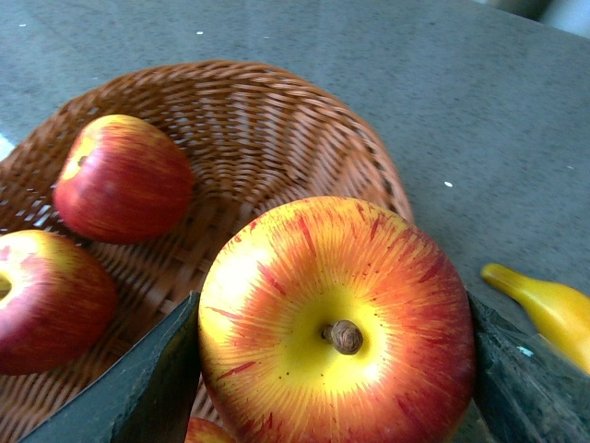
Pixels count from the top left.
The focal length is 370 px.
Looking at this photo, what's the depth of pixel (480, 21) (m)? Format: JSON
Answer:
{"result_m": 0.386}
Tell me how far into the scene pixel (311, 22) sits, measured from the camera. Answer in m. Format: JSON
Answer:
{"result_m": 0.376}
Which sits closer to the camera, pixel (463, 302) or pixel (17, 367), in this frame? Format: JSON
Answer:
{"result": "pixel (463, 302)"}
